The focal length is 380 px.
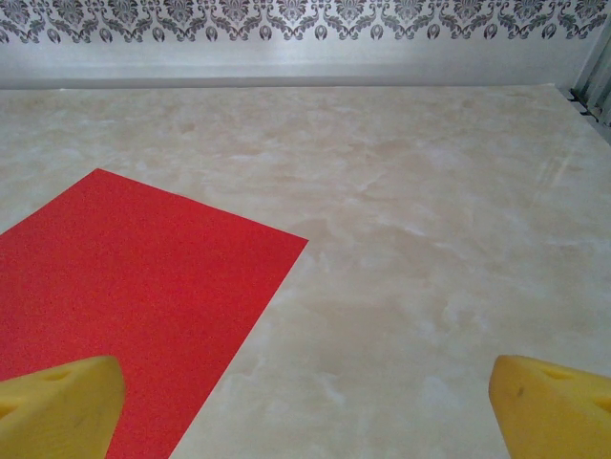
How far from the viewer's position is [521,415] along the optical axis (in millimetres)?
81

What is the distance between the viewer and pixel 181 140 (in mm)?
336

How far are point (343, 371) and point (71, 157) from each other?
0.958 ft

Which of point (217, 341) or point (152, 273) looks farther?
point (152, 273)

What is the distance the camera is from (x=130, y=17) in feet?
1.30

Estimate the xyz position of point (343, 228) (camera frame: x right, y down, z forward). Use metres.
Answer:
(0.025, -0.004, 0.255)

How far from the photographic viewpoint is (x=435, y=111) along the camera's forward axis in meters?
0.36

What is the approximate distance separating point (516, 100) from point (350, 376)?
13.29 inches

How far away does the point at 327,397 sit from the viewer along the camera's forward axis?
0.18m

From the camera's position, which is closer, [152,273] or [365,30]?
[152,273]

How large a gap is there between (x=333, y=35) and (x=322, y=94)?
6.7cm

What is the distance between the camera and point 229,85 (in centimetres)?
43.8

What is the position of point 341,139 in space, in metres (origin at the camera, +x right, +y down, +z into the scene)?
(0.032, -0.083, 0.332)

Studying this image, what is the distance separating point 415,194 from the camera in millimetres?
278

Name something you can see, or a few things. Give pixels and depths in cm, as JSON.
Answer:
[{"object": "paper", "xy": [134, 306], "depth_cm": 21.5}]

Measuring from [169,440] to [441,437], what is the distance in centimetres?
12.1

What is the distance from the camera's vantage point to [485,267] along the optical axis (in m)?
0.23

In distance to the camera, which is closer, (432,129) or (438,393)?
(438,393)
